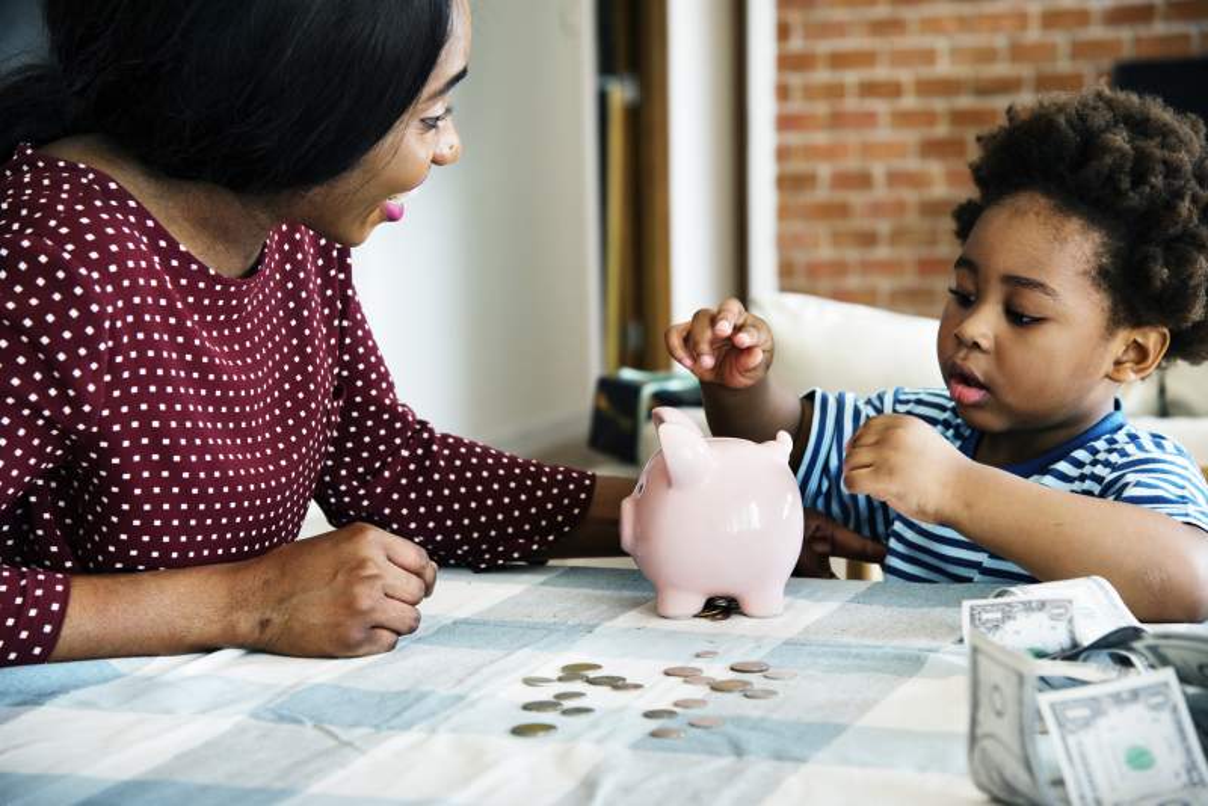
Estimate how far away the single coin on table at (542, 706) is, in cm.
84.0
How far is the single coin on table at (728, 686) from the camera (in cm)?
86.8
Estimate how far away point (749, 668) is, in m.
0.911
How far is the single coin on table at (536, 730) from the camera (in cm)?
79.6
